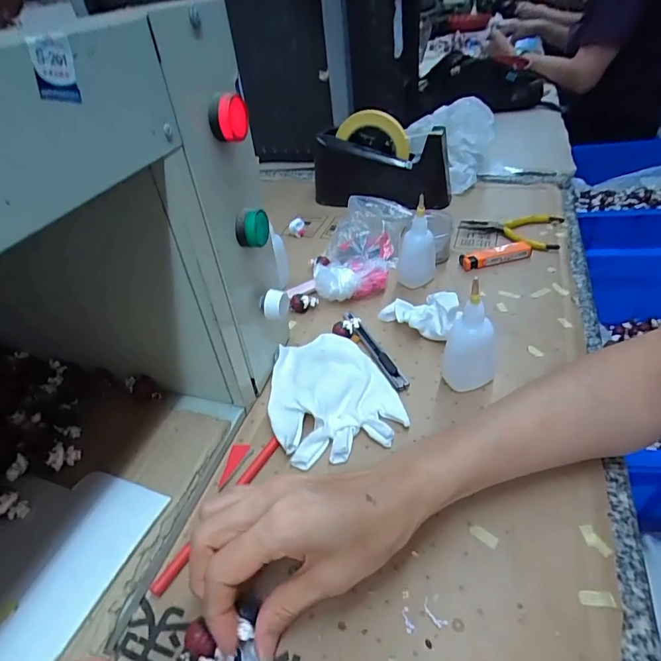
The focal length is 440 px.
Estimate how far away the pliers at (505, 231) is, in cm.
55.8
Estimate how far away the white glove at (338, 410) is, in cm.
37.8
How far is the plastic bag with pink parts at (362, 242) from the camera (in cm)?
54.8
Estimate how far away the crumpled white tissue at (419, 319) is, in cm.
43.0
